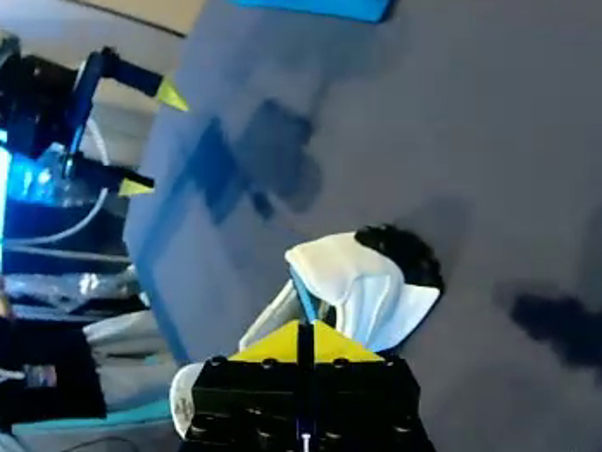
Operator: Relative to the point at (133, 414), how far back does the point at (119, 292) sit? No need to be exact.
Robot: About 0.5 meters.
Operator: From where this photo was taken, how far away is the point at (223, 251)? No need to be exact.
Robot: About 0.5 meters.
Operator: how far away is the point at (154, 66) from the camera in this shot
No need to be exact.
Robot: About 1.6 meters.
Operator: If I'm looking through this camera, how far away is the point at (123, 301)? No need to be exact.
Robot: About 2.6 meters.
